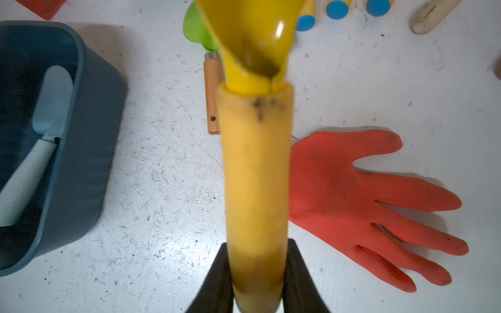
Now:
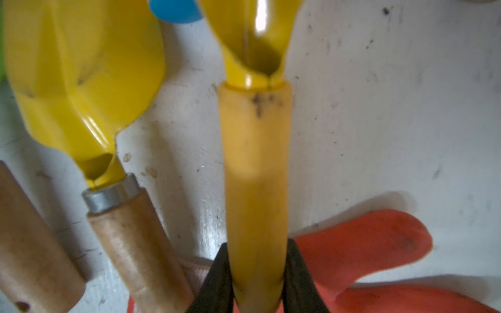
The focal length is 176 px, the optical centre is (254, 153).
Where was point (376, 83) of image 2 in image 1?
[375, 60]
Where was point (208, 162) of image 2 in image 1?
[295, 83]
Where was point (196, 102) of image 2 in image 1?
[296, 58]
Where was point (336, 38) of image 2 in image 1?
[358, 42]
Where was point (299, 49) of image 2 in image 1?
[342, 44]
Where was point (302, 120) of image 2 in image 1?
[340, 71]
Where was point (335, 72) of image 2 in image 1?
[357, 54]
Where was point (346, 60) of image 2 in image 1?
[362, 50]
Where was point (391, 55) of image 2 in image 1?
[383, 50]
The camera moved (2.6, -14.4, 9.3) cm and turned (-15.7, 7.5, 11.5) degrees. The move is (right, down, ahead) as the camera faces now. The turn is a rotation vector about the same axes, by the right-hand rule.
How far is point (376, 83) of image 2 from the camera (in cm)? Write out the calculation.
Same point in image 1: (375, 60)
Lens distortion: small, but non-square pixels can throw off triangulation
Estimated depth ≈ 8.9 cm
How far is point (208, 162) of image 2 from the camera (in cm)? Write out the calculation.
Same point in image 1: (295, 83)
Lens distortion: small
Corrected for the turn = (295, 83) rotated by (15.7, -7.5, -11.5) degrees = (254, 15)
Disparity in y = 15 − 162 = -147 px
Pixels from centre = 15 − 153 = -138 px
Depth = (focal length × move down − pixels from centre × move ahead) / disparity = (176 × (-14.4) − (-138) × 9.3) / (-147) = (-2534.4 − (-1283.4)) / (-147) = -1251 / (-147) = 8.5 cm
